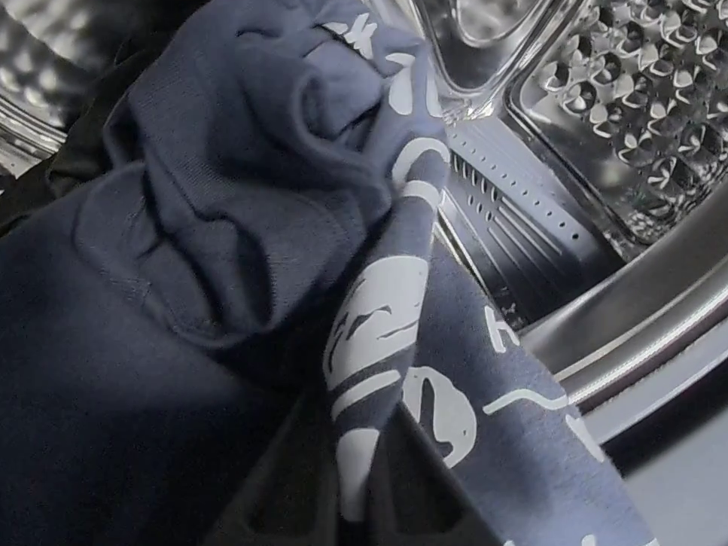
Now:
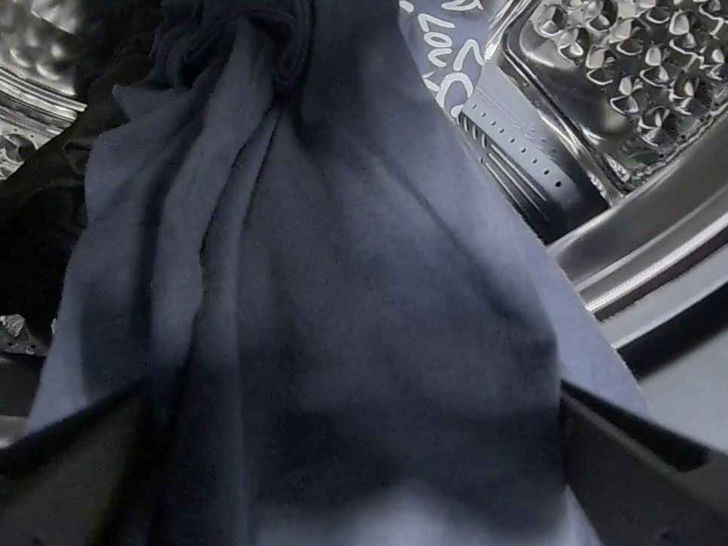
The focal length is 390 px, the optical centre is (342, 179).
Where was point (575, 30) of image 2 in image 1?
[578, 85]
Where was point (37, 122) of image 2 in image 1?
[19, 150]
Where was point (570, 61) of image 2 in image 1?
[574, 115]
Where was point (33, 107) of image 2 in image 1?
[17, 134]
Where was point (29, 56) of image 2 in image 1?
[20, 80]
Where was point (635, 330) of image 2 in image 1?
[688, 377]
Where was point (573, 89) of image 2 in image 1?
[578, 144]
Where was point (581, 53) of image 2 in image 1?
[585, 108]
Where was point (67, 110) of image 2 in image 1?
[51, 141]
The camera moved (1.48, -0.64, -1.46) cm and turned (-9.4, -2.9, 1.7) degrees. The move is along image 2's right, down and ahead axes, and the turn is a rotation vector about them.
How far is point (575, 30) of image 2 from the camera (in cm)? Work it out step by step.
Match in image 1: (578, 85)
Lens distortion: too large to triangulate
Depth ~ 25.0 cm
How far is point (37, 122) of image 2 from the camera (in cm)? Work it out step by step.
Match in image 1: (19, 150)
Lens distortion: too large to triangulate
Depth ~ 22.1 cm
